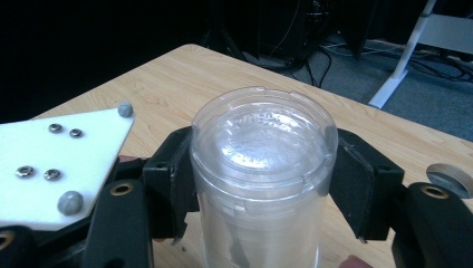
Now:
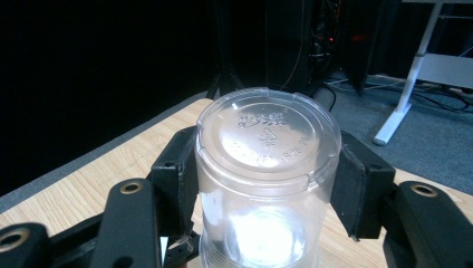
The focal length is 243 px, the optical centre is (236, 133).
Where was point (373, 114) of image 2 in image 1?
[368, 80]
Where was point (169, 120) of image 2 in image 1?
[148, 65]
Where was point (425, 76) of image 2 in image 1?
[427, 40]
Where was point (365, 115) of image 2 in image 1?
[360, 81]
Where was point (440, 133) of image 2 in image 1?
[433, 101]
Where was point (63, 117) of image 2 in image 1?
[32, 68]
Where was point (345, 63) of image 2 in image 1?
[343, 24]
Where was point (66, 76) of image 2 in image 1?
[31, 19]
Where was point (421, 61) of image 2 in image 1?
[424, 23]
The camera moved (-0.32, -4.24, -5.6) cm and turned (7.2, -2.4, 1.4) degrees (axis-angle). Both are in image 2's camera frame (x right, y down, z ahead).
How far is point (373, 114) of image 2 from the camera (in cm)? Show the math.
Match in image 1: (368, 80)
Lens distortion: small
Without the rotation = (368, 80) rotated by (-7.2, 2.4, -1.4) degrees = (378, 107)
Disparity in y = 107 - 114 = -7 px, too small to triangulate
Estimated depth ~ 157.1 cm
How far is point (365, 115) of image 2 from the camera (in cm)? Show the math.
Match in image 1: (360, 81)
Lens distortion: small
Without the rotation = (360, 81) rotated by (-7.2, 2.4, -1.4) degrees = (370, 108)
Disparity in y = 108 - 115 = -7 px, too small to triangulate
Estimated depth ~ 157.2 cm
